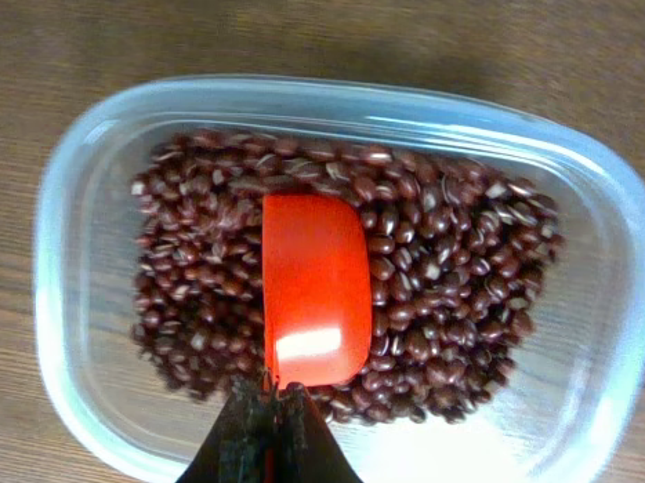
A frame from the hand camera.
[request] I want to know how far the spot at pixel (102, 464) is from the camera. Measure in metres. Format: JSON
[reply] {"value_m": 0.212}
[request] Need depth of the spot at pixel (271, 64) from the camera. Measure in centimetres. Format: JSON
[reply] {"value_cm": 17.5}
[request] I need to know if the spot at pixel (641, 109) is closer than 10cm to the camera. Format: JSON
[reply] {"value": false}
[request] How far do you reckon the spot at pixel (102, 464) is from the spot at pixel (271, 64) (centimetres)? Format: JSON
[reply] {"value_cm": 20.5}
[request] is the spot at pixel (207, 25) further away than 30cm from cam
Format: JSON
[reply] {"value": false}
